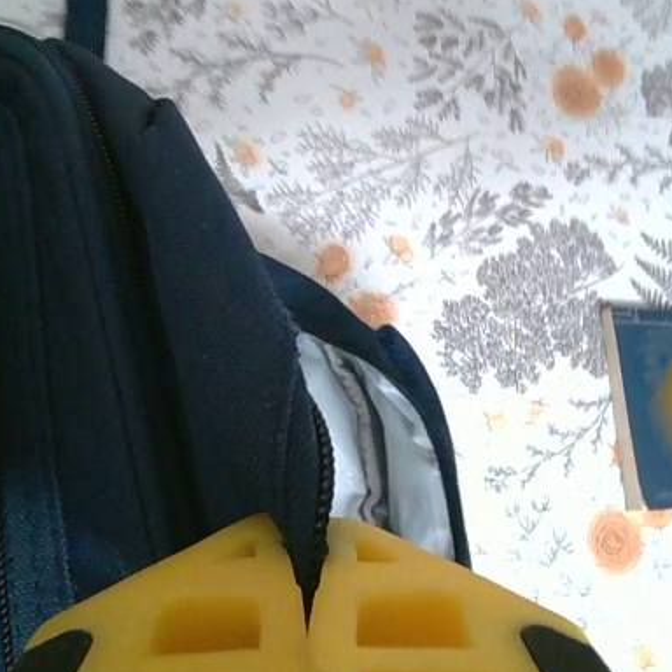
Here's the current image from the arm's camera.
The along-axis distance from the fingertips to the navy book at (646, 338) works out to 32.1 cm.
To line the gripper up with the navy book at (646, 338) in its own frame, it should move 22.9 cm to the right and 14.3 cm down.
